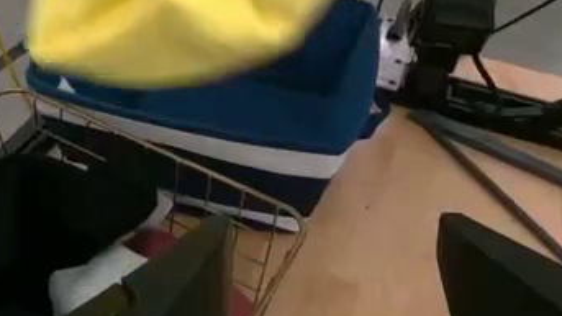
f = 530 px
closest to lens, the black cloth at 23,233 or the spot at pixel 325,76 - the black cloth at 23,233
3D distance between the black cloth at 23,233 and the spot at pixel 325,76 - 40.5 cm
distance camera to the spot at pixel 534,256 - 8.4 cm
